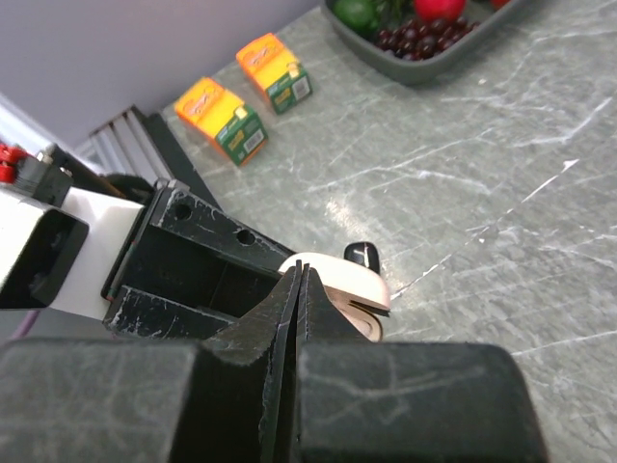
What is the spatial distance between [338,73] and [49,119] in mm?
484

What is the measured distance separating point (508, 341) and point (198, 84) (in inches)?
22.13

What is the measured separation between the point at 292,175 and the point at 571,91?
421mm

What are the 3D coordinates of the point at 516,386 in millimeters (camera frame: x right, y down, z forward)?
(17, 13, 32)

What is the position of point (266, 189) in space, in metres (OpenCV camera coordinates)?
(-0.074, -0.060, 0.574)

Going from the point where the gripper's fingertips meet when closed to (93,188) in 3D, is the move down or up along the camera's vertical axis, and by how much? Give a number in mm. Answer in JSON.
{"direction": "up", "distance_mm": 43}

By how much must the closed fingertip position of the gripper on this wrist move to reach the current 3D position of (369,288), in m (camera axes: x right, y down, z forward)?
(0.029, 0.007, 0.014)

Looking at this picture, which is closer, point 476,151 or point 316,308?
point 316,308

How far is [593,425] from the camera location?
1.289ft

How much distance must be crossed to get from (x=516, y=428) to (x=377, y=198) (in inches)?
20.22

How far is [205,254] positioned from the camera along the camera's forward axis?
203mm

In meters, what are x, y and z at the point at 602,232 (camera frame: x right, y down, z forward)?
(0.353, 0.004, 0.461)

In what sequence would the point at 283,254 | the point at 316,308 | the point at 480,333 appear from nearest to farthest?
the point at 316,308 → the point at 283,254 → the point at 480,333

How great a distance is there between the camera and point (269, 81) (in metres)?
0.589

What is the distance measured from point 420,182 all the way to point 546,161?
16.8 centimetres

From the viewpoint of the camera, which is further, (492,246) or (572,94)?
(572,94)

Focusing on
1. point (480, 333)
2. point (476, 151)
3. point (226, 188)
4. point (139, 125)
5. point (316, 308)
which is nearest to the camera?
point (316, 308)

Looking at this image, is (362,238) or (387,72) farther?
(387,72)

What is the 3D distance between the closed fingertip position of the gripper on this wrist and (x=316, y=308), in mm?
49

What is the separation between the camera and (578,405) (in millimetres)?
401

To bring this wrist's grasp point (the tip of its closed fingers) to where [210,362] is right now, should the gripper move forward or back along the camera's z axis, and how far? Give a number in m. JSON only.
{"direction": "back", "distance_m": 0.112}

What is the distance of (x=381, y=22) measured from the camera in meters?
0.616

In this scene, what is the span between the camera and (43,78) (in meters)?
0.570

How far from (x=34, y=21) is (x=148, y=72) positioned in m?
0.171

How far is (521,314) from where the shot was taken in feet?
1.458

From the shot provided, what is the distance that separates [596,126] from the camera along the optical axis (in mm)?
513

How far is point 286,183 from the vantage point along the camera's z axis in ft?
1.873
